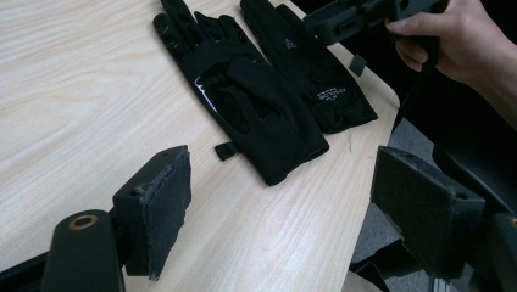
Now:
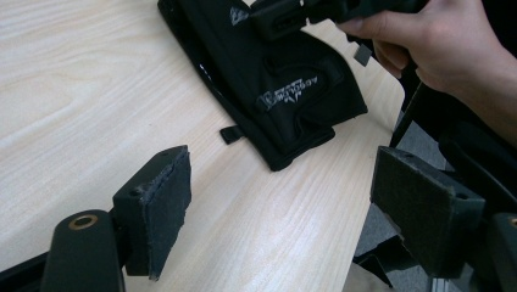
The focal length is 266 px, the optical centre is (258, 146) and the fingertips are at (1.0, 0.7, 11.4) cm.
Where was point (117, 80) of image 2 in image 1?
[113, 100]
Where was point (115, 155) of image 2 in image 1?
[111, 175]
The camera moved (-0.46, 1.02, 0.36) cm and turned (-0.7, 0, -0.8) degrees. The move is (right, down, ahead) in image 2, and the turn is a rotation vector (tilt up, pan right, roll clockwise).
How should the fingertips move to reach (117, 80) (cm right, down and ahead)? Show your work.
Match in image 1: (113, 100)
Lens distortion: small
Without the rotation = (113, 100) rotated by (0.7, 0, 0.8) degrees = (113, 95)
Parallax in y = 95 − 80 = 15 px
Pixels from centre = 95 − 146 = -51 px
Depth = (focal length × move down − pixels from centre × move ahead) ÷ parallax = (266 × 1.02 − (-51) × 0.36) ÷ 15 = (271.32 − (-18.36)) ÷ 15 = 289.68 ÷ 15 = 19.3 cm
Right of the camera ≈ -10.4 cm
Down from the camera ≈ -4.8 cm
From the fingertips = (right, down, depth) − fingertips = (-10.4, -4.8, 19.3) − (1.0, 0.7, 11.4) = (-11.4, -5.5, 7.9) cm
Between the fingers? no
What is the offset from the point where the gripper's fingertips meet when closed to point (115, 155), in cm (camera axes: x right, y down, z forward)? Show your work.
Match in image 1: (111, 175)
Lens distortion: small
Without the rotation = (111, 175) rotated by (0.7, 0, 0.8) degrees = (111, 170)
Parallax in y = 170 − 155 = 15 px
Pixels from centre = 170 − 146 = 24 px
Depth = (focal length × move down − pixels from centre × move ahead) ÷ parallax = (266 × 1.02 − 24 × 0.36) ÷ 15 = (271.32 − 8.64) ÷ 15 = 262.68 ÷ 15 = 17.5 cm
Right of the camera = (x − centre x) × depth ÷ focal length = (115 − 258) × 17.5 ÷ 266 = -9.4 cm
Down from the camera = (y − centre y) × depth ÷ focal length = (155 − 146) × 17.5 ÷ 266 = 0.6 cm
From the fingertips = (right, down, depth) − fingertips = (-9.4, 0.6, 17.5) − (1.0, 0.7, 11.4) = (-10.4, -0.1, 6.1) cm
Between the fingers? no
